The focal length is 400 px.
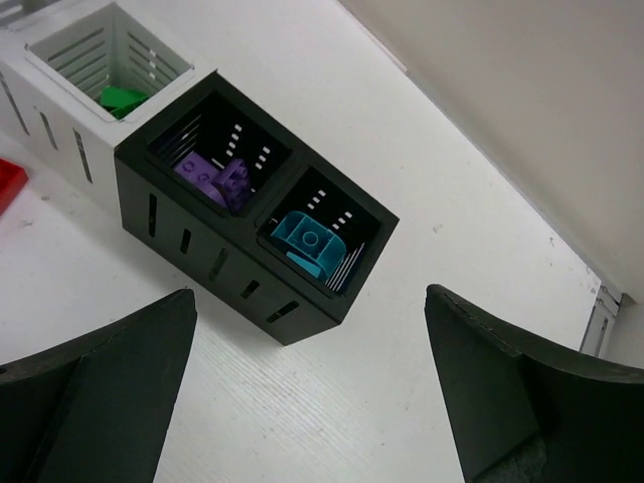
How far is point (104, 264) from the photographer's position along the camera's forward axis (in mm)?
347

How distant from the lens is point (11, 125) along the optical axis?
1.079 feet

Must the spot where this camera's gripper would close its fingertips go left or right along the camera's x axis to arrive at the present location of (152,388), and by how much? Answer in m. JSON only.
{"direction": "left", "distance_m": 0.043}

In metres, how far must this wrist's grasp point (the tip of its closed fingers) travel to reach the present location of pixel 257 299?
0.181

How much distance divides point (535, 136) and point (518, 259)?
0.604 feet

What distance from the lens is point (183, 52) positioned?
299 millimetres

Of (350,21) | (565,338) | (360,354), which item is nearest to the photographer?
(360,354)

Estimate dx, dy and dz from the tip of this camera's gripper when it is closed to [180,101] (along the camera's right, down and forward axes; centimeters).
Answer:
(-9.8, -12.2, 13.6)

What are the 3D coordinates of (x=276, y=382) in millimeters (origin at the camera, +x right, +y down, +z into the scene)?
(-45, 129, 370)

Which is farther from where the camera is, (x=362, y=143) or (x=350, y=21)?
(x=350, y=21)

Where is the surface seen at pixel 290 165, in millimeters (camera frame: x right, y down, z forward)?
(-26, -60, 302)

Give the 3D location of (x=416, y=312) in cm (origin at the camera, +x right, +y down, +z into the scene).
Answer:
(10.6, 7.8, 45.9)

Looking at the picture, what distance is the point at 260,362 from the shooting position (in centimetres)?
37.0

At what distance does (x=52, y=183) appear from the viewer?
0.353 metres

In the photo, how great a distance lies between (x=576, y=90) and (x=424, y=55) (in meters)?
0.217

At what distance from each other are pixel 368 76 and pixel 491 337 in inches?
21.46

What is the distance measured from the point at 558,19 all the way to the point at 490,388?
54.6 centimetres

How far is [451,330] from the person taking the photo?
0.118 m

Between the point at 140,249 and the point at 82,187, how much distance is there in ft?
0.243

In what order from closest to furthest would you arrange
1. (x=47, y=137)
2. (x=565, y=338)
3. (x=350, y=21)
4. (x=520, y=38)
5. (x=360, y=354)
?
(x=47, y=137) → (x=360, y=354) → (x=520, y=38) → (x=565, y=338) → (x=350, y=21)

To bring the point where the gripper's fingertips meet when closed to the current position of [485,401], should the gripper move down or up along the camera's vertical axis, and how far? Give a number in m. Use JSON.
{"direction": "down", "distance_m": 0.018}

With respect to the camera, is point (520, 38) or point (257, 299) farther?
point (520, 38)

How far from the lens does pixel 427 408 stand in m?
0.422

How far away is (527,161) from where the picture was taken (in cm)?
61.2

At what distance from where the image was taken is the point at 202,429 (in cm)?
33.2

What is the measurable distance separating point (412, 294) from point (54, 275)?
1.171ft

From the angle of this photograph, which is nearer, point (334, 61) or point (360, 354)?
point (360, 354)
